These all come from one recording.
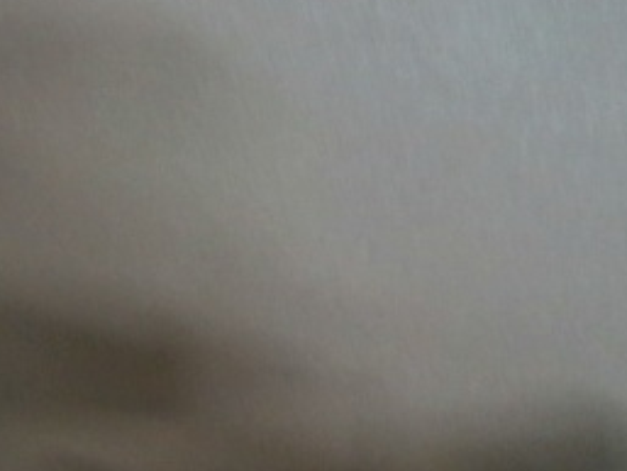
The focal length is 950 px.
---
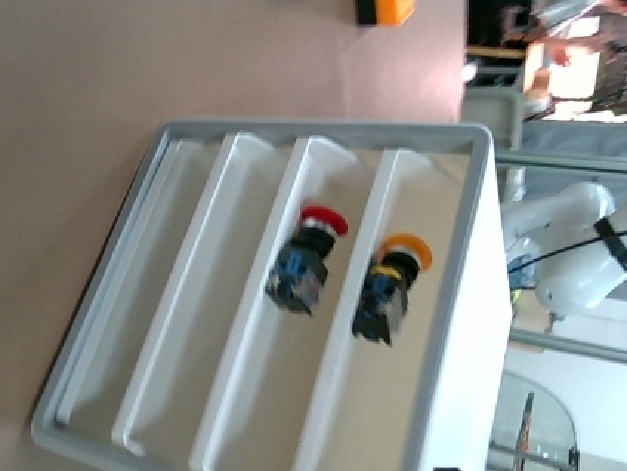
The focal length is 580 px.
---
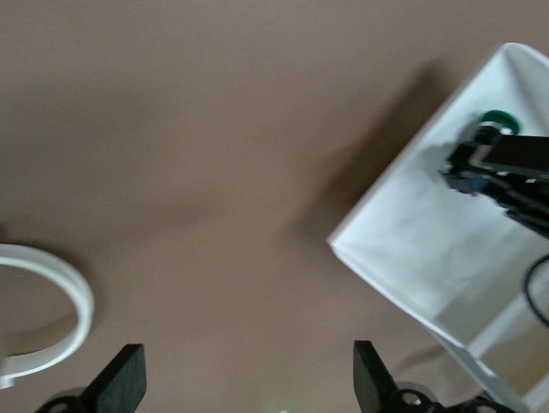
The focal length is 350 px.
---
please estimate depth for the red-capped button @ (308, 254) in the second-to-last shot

421 mm

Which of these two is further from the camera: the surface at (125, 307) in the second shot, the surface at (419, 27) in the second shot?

The surface at (419, 27) in the second shot

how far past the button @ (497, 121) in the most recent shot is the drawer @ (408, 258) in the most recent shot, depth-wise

79 mm

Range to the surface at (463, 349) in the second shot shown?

393 mm

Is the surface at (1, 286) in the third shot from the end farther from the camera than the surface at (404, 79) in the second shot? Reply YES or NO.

NO

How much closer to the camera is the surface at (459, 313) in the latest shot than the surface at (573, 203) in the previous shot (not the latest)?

713 mm

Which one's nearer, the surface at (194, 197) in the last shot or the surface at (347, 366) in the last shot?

The surface at (194, 197) in the last shot

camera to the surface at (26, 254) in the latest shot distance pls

346 mm

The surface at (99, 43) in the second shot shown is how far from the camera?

447 mm

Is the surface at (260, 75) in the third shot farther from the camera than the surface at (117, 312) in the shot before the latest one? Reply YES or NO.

NO

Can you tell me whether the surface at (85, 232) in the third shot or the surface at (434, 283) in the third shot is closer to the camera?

The surface at (85, 232) in the third shot

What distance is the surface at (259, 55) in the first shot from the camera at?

192 mm

